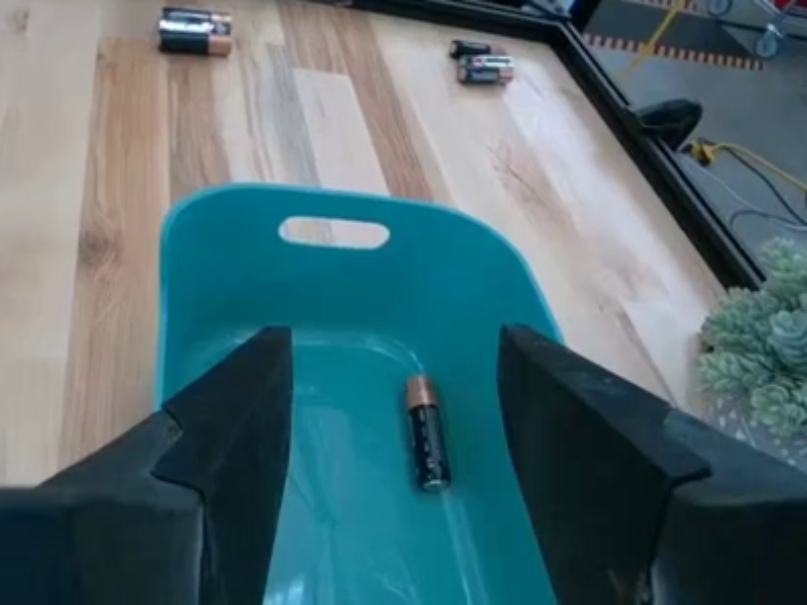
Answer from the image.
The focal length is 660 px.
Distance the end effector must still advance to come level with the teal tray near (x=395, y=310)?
17.8 cm
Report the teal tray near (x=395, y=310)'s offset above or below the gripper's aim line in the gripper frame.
down by 8.0 cm
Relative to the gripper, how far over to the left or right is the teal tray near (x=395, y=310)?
right by 1.9 cm
